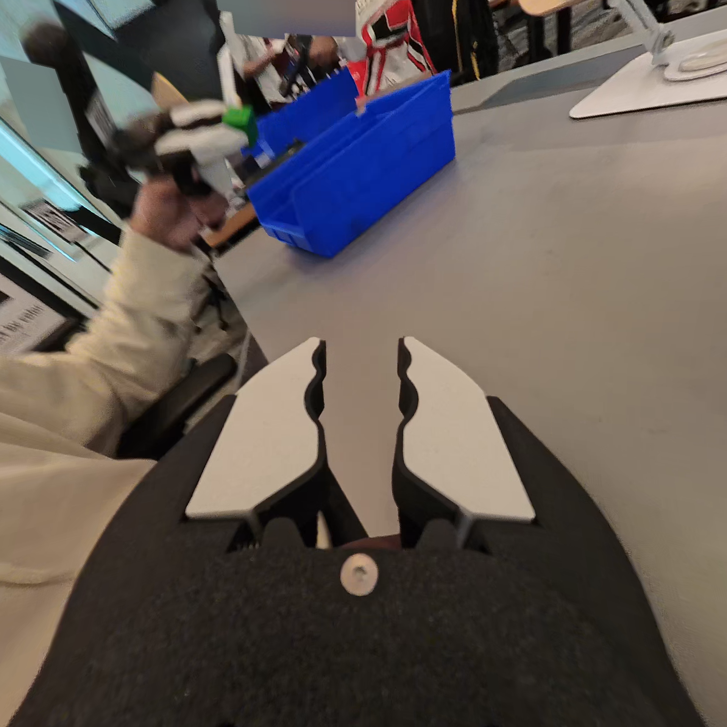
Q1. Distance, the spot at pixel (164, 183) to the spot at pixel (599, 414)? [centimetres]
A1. Just about 44.8 centimetres.

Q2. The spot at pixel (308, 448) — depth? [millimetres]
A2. It's about 76 millimetres away.

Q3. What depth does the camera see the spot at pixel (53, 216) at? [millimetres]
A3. Maybe 2221 millimetres.

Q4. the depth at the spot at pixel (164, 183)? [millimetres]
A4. Somewhere near 337 millimetres.

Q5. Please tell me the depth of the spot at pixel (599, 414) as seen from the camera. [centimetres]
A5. It's roughly 16.2 centimetres from the lens.

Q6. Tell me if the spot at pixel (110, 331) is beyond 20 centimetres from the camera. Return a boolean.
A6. True

